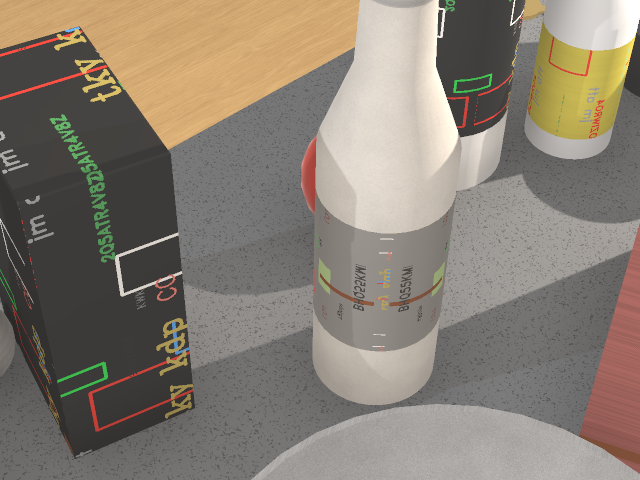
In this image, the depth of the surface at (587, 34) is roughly 64 cm.
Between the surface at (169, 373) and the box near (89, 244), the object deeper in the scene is the surface at (169, 373).
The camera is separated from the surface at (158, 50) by 207 cm.
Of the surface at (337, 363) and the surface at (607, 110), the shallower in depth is the surface at (337, 363).
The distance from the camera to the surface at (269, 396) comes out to 57 cm.
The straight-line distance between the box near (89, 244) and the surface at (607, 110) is 34 cm.
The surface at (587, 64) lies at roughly 65 cm from the camera.
